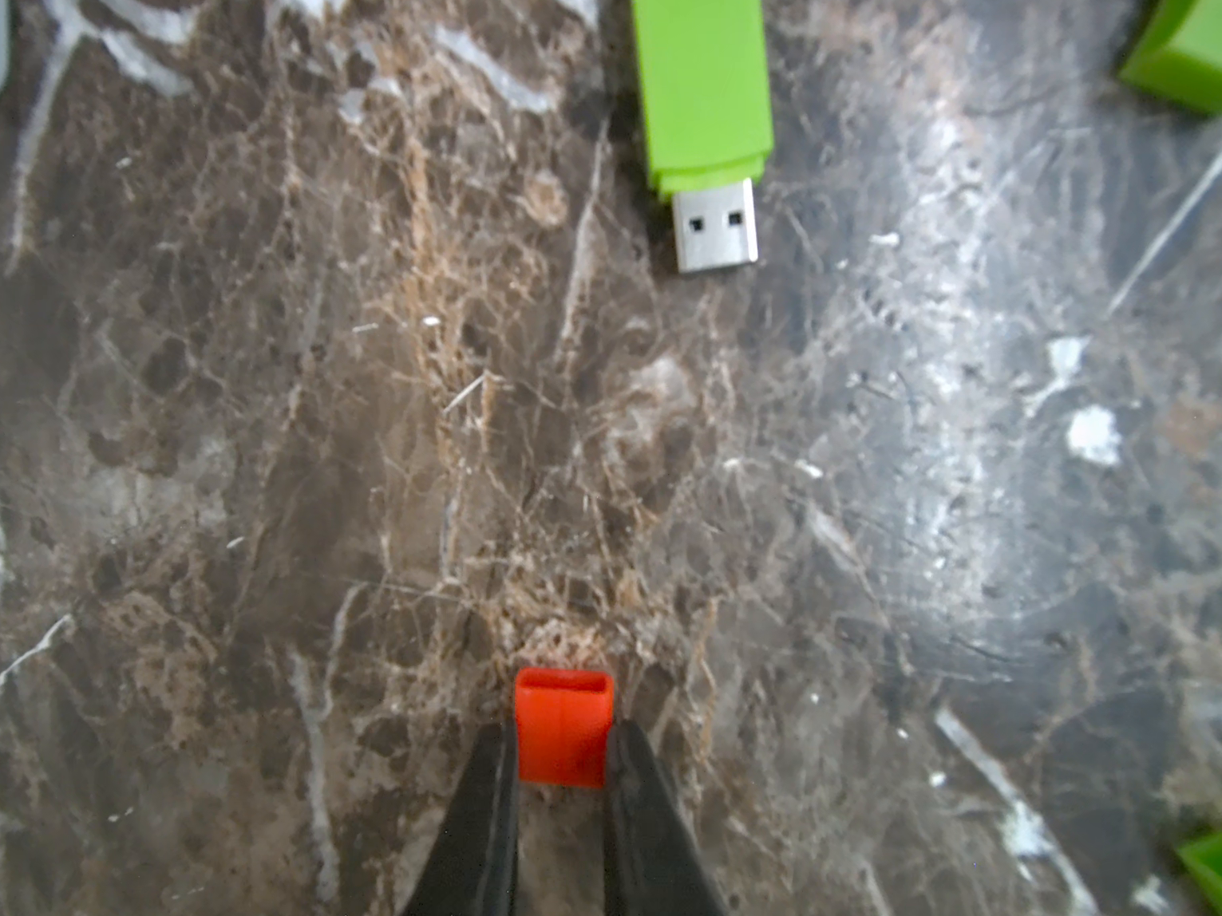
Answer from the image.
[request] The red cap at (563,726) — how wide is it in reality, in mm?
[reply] 16 mm
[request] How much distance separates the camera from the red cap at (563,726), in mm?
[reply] 91 mm
